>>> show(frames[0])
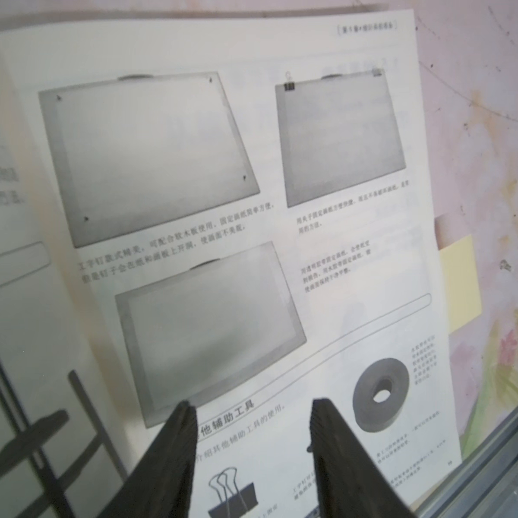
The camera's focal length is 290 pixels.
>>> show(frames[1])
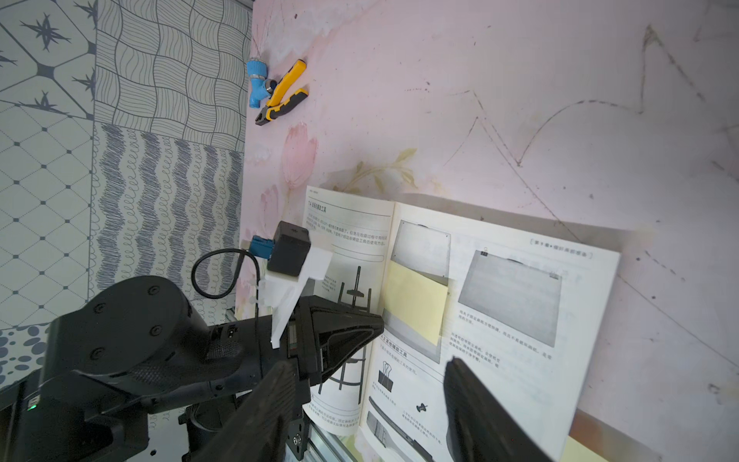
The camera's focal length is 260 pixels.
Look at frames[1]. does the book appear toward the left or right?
right
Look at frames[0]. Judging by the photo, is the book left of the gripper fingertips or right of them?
left
